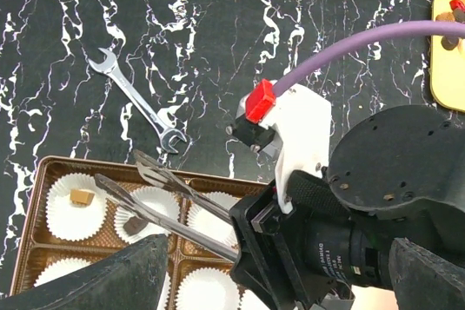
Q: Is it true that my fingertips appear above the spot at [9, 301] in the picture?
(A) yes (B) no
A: A
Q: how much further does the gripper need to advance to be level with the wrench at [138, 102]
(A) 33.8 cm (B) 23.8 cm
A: A
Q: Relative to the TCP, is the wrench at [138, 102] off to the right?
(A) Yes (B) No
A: B
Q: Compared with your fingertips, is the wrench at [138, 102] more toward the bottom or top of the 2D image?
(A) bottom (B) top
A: B
